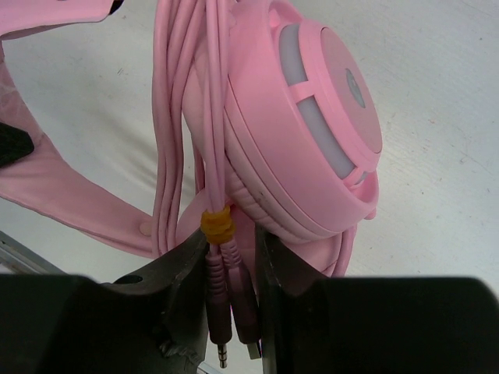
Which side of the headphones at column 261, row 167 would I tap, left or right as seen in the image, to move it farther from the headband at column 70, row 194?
left
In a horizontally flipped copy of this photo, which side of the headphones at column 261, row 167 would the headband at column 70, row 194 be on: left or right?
right
